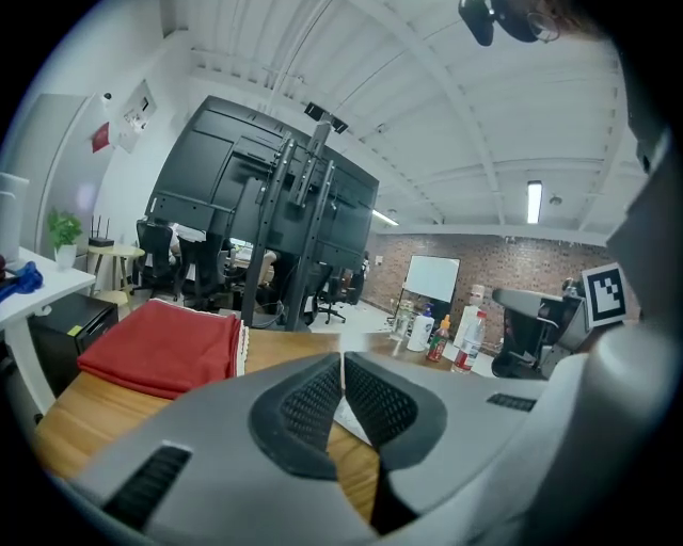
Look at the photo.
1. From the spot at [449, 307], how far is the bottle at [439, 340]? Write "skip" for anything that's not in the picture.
3.28 m.
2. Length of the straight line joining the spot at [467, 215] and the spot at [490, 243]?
0.91 m.
